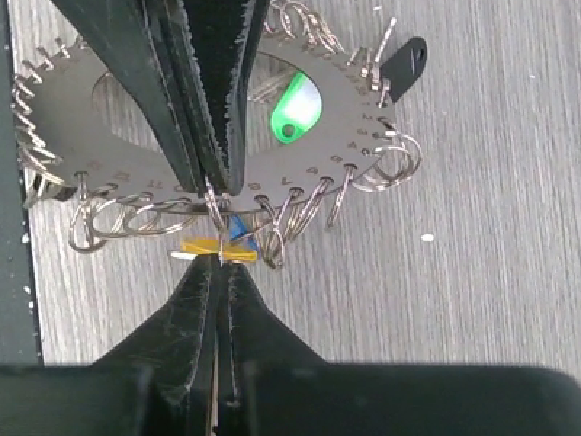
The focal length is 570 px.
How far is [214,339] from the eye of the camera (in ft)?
0.299

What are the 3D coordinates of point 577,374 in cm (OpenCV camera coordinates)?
(14.4, 7.9, 30.4)

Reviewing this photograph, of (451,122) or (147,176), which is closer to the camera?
(147,176)

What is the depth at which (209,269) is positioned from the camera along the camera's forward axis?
0.436 feet

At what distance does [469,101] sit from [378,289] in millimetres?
103

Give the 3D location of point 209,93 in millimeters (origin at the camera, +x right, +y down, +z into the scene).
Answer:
(-17, -26, 116)

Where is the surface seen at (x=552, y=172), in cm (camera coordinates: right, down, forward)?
(13.0, -2.3, 29.7)

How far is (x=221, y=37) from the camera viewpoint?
102 millimetres

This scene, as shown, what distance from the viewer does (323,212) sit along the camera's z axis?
10.86 inches

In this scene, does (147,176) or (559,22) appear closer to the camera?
(147,176)

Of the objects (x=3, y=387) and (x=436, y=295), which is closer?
(x=3, y=387)

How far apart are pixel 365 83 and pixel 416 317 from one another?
12.9 centimetres

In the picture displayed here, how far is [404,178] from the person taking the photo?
0.280 meters

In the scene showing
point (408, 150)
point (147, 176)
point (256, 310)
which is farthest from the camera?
point (408, 150)

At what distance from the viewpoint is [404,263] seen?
0.285 metres

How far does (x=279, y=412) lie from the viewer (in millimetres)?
33

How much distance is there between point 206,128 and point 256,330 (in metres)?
0.053

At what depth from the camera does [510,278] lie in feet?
0.968

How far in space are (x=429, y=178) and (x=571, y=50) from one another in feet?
0.319

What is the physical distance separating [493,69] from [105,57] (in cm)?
23.0

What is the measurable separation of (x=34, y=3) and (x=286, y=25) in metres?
0.117

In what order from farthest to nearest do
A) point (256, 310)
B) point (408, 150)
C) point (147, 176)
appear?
point (408, 150), point (147, 176), point (256, 310)

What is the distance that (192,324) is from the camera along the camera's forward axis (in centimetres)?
9.6
